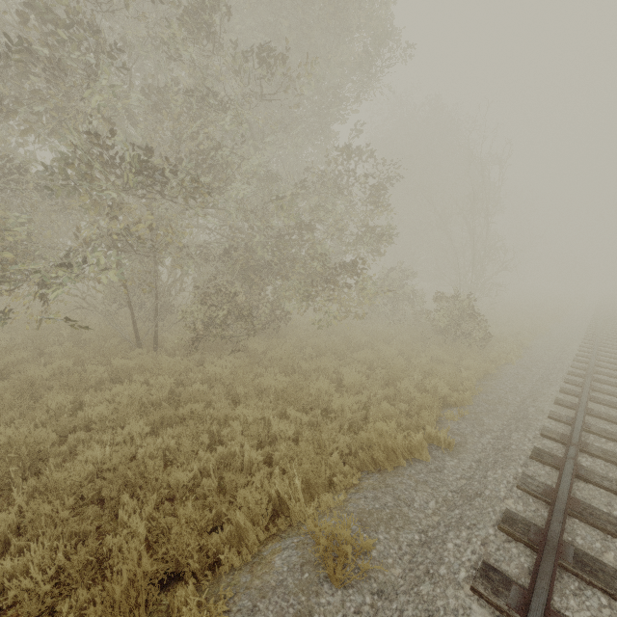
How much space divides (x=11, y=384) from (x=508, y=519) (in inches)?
370

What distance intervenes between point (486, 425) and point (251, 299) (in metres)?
8.02

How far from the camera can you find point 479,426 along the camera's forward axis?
620 centimetres

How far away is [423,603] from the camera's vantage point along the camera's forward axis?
9.29 ft

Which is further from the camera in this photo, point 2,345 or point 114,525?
point 2,345

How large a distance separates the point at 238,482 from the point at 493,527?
335cm

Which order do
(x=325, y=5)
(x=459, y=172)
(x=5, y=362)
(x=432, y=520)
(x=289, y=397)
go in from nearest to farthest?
(x=432, y=520) → (x=289, y=397) → (x=5, y=362) → (x=325, y=5) → (x=459, y=172)

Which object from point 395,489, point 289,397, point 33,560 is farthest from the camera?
point 289,397

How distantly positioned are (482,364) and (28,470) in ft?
37.8

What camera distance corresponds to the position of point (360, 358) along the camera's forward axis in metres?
10.3

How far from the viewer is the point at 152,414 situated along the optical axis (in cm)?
600

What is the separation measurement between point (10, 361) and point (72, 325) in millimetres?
2434

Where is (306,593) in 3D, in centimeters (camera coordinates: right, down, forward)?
(-2, 271, 294)

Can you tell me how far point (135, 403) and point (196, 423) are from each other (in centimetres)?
120

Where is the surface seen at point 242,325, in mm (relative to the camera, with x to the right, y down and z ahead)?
(-2154, 550, 10062)

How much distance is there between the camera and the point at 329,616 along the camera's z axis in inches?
109

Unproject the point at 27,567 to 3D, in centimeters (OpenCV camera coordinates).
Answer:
(-293, 270, 321)

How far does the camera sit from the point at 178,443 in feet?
17.7

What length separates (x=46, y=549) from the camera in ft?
10.9

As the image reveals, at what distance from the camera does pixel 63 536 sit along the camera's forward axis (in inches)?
141

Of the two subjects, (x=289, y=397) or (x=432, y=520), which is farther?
(x=289, y=397)

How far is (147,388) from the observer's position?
6.95 meters

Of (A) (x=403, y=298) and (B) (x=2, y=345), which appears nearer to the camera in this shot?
(B) (x=2, y=345)
